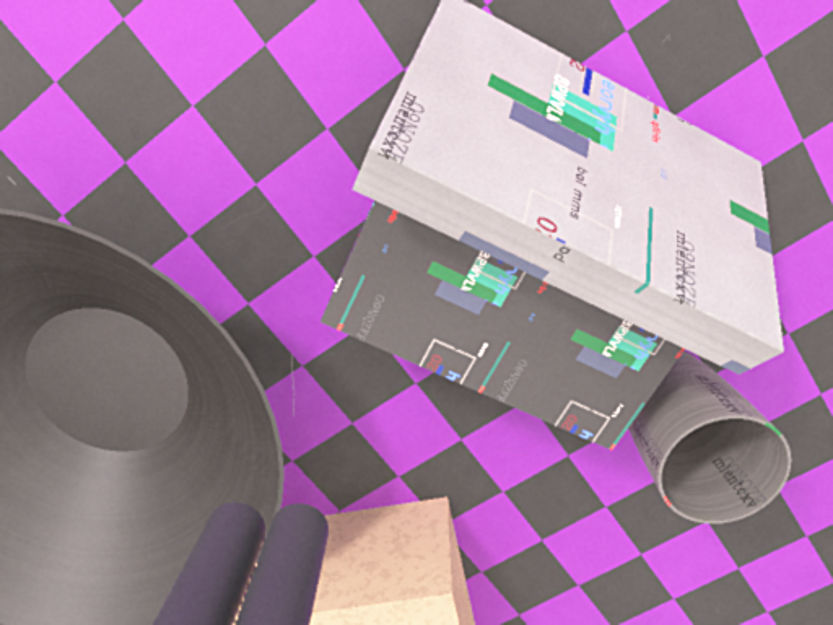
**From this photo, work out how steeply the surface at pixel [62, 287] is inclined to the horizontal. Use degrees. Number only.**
43

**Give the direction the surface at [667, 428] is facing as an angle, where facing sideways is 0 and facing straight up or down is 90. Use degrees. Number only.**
0

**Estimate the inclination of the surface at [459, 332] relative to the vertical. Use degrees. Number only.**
90

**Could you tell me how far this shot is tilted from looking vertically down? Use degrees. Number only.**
22

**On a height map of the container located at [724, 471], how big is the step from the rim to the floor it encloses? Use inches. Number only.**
2

